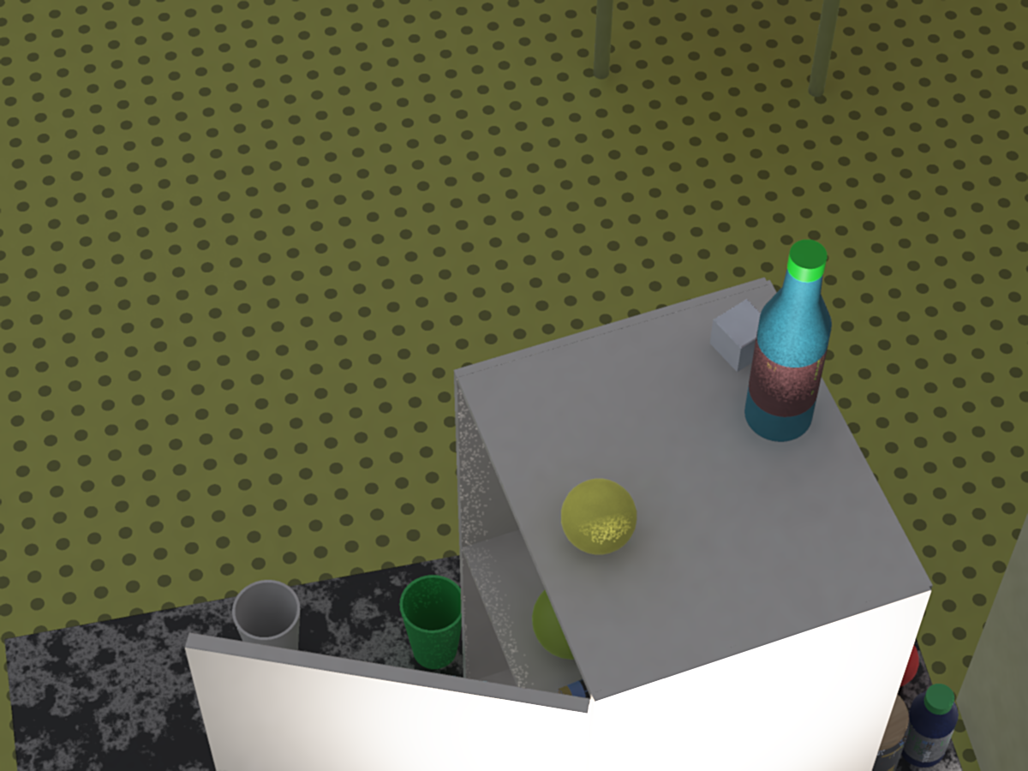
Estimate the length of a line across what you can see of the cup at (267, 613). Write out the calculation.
Physical size ~ 7.6 cm
Opposite edges: (232, 612), (299, 615)
Size in the image = sqrt((299 - 232)**2 + (615 - 612)**2) = 67 px
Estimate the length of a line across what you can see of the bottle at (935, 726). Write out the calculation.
Physical size ~ 4.7 cm
Opposite edges: (909, 718), (952, 732)
Size in the image = sqrt((952 - 909)**2 + (732 - 718)**2) = 45 px
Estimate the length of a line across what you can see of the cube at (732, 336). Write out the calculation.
Physical size ~ 5.2 cm
Opposite edges: (728, 362), (738, 304)
Size in the image = sqrt((738 - 728)**2 + (362 - 304)**2) = 59 px
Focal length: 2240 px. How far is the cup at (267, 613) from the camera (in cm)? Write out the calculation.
Distance from the camera = focal length * physical size / size in the image = 2240 * 7.6 / 67 = 254.1 cm
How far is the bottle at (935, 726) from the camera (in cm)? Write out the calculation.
Distance from the camera = focal length * physical size / size in the image = 2240 * 4.7 / 45 = 234.0 cm
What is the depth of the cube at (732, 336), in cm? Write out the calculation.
Distance from the camera = focal length * physical size / size in the image = 2240 * 5.2 / 59 = 197.4 cm
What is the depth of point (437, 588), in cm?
247.3
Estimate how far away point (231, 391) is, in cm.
358.9
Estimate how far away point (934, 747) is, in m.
2.41
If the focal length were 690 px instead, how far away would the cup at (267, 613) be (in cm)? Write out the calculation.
Distance from the camera = focal length * physical size / size in the image = 690 * 7.6 / 67 = 78.3 cm
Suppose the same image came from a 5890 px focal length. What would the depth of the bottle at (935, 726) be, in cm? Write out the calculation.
Distance from the camera = focal length * physical size / size in the image = 5890 * 4.7 / 45 = 615.2 cm
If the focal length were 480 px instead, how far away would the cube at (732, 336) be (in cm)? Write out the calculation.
Distance from the camera = focal length * physical size / size in the image = 480 * 5.2 / 59 = 42.3 cm
